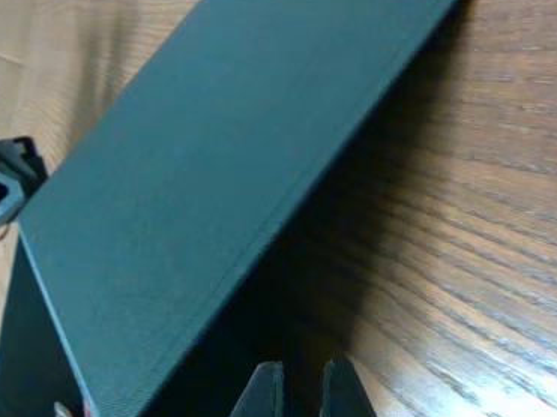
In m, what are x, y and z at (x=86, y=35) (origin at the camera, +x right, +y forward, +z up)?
(-0.217, 0.553, 0.196)

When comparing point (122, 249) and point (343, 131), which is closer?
point (343, 131)

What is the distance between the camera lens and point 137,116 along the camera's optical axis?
0.841ft

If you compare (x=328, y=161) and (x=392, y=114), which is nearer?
(x=328, y=161)

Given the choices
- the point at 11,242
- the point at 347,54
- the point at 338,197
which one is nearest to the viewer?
the point at 347,54

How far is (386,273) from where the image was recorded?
167mm

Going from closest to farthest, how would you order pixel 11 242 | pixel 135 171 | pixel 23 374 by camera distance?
pixel 135 171 < pixel 23 374 < pixel 11 242

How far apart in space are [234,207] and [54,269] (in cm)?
10.5

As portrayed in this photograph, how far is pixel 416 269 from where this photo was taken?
157 millimetres

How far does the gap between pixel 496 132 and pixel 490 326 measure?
5.6 centimetres

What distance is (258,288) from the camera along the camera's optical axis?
0.224 m

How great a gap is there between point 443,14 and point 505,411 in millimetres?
119

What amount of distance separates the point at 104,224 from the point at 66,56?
19.53 inches

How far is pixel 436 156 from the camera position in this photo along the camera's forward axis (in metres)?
0.157

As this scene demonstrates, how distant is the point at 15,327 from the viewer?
0.299 meters

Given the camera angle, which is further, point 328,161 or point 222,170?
point 222,170

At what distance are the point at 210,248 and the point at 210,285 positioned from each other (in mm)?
15

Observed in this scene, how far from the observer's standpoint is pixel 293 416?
0.178 meters

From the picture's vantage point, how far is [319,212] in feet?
0.652

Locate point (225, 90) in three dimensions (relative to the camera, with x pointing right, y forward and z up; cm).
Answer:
(-2.2, 21.0, 5.0)

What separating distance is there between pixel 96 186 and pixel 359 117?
14.3 centimetres

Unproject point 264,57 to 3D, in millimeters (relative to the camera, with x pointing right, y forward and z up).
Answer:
(-6, 207, 63)

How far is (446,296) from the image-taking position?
14.7 centimetres
